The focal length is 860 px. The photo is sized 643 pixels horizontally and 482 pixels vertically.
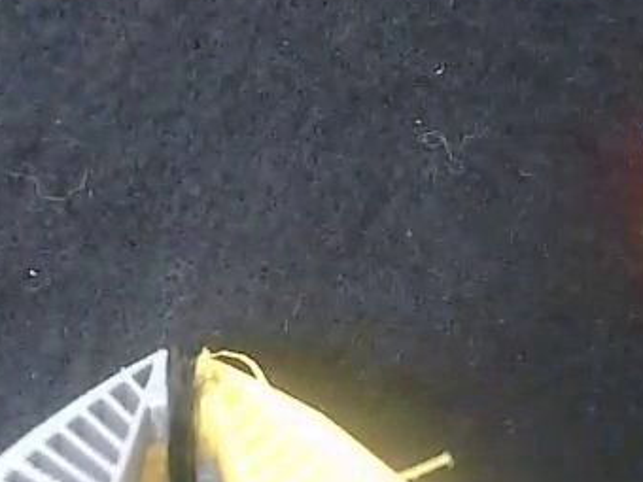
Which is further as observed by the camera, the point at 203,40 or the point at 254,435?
the point at 203,40

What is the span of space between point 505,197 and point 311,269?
35mm

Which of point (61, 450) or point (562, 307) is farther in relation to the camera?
point (562, 307)

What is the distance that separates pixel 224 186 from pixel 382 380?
4.2cm

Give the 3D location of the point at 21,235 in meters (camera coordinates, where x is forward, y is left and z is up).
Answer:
(0.140, 0.050, 0.001)

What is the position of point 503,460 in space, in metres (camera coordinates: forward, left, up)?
(0.144, -0.030, -0.036)

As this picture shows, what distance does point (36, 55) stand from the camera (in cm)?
14.2

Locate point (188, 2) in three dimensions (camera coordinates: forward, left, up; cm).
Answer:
(14.5, 2.3, 4.0)

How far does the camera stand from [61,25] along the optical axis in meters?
0.142

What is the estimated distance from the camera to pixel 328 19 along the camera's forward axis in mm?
147

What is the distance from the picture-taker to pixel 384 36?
14.7 centimetres

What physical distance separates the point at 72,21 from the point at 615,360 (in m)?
0.107

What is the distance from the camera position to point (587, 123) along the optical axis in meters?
0.149

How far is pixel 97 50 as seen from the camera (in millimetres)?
143

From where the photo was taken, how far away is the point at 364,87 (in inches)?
5.77

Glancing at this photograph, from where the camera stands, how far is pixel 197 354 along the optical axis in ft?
0.460

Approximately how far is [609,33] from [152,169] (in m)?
0.082

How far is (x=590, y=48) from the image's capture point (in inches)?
5.91

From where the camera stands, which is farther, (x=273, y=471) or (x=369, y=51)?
(x=369, y=51)

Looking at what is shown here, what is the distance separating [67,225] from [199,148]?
26mm

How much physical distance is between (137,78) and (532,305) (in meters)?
0.076
